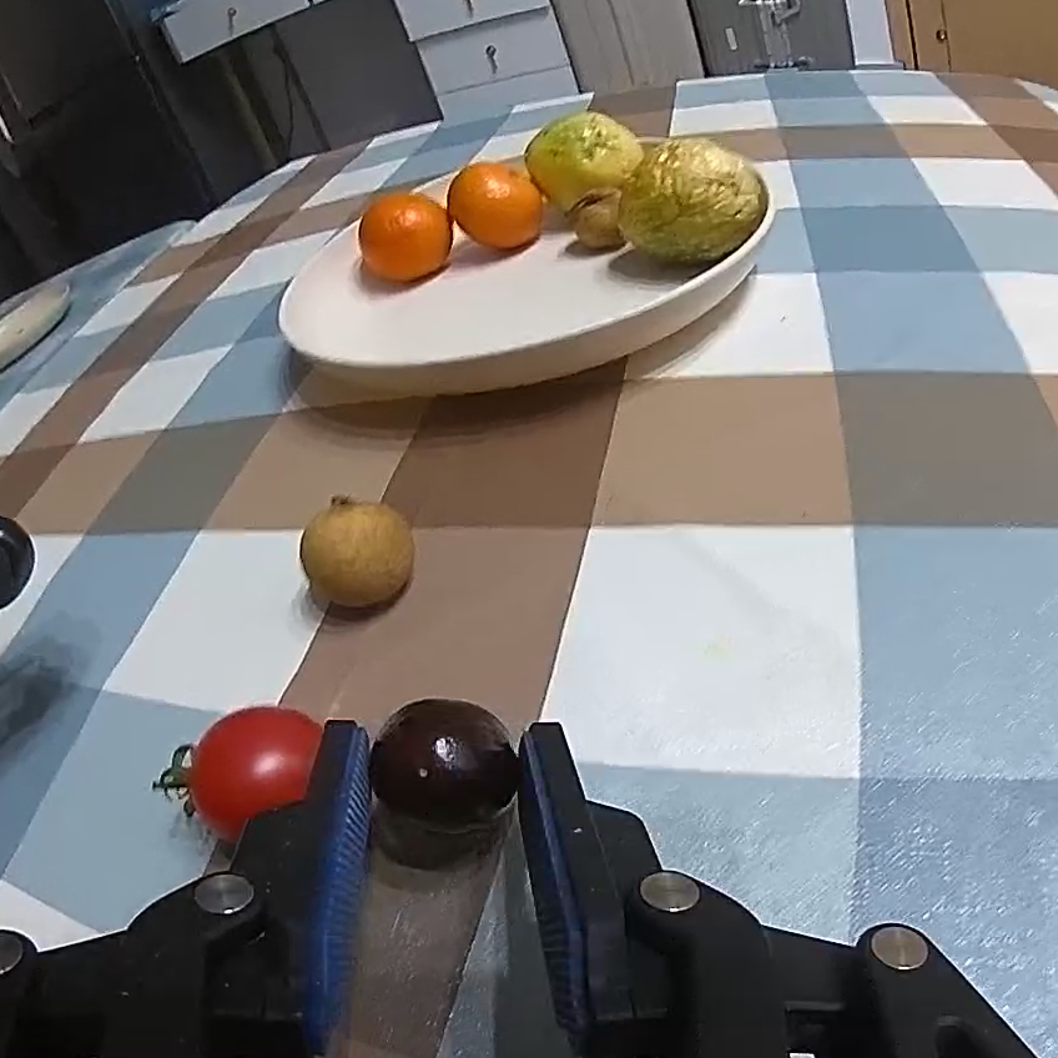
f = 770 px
Query: which one is more distant the white plate at (428, 321) or the brown fruit at (352, 547)
Result: The white plate.
Query: Looking at the brown fruit at (352, 547), how wide is it? (Unit: mm)
Result: 29 millimeters.
Query: How long would a straight line from the red tomato at (248, 766) to the brown fruit at (352, 547) be? (Unit: mm)
Result: 64 millimeters.
